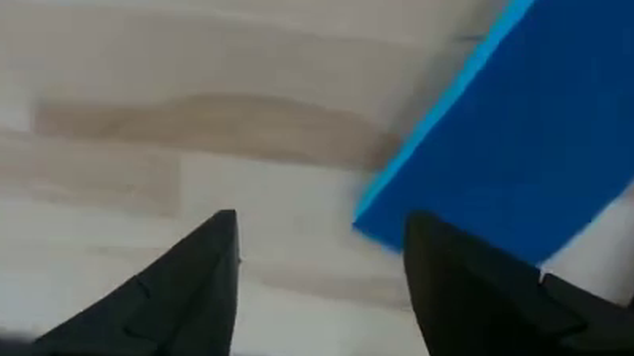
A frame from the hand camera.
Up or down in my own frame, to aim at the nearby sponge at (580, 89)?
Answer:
Up.
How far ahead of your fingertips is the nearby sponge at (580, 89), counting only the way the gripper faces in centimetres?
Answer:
About 4.8 cm.
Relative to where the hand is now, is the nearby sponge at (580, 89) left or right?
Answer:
Right.
